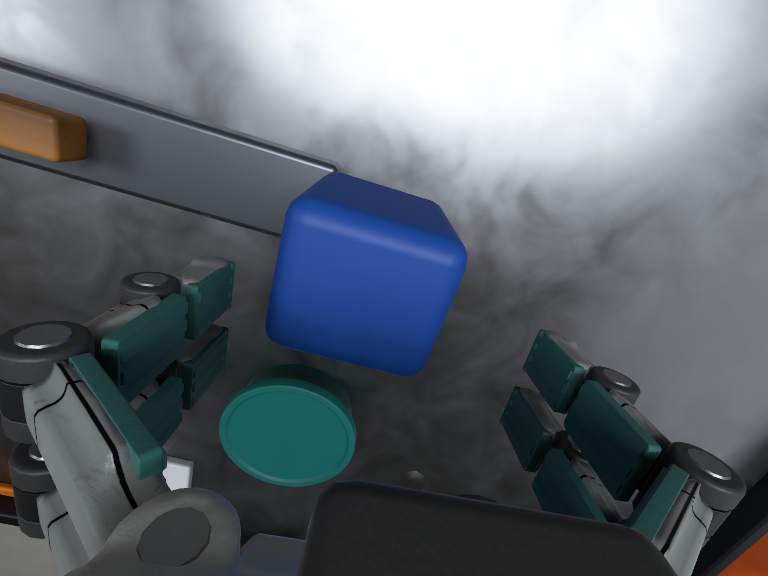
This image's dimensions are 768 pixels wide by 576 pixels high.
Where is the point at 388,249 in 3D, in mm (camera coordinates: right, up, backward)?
(1, 12, -108)

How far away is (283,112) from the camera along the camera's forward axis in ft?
0.706

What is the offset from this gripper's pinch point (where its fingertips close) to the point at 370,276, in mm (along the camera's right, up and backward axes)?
(-2, 28, 36)

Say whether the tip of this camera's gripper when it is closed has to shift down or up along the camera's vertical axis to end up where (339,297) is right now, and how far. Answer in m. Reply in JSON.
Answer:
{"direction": "up", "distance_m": 0.021}

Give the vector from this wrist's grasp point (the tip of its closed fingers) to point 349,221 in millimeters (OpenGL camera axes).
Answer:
(-8, 44, 41)

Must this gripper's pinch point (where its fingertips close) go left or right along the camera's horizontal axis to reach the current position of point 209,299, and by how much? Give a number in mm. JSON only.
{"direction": "left", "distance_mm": 55}

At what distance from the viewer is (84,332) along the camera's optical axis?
7.5 cm

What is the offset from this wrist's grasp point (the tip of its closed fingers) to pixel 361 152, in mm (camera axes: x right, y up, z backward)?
(-12, 108, -76)

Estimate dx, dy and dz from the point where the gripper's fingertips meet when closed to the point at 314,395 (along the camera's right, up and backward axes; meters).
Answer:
(-0.048, -0.052, -0.110)

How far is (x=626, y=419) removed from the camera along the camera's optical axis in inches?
3.79

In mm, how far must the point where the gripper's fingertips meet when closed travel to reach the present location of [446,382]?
165

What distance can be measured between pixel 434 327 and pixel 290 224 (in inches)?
2.21

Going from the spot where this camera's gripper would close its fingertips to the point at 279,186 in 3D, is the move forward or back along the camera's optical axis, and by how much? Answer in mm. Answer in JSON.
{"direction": "forward", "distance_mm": 53}

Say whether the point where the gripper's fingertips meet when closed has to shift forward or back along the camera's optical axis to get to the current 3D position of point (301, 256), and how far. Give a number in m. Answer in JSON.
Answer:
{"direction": "back", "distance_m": 0.039}

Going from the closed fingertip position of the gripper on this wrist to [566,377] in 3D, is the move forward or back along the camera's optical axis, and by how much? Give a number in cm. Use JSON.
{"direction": "back", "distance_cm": 2.6}

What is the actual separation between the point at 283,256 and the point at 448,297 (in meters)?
0.053

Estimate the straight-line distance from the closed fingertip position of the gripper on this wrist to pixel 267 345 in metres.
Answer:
0.163

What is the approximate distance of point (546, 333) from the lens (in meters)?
0.142

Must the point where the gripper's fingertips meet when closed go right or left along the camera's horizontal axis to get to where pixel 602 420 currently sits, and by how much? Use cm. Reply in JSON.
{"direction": "right", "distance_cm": 6.4}

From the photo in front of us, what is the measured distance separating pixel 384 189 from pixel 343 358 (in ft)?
0.249
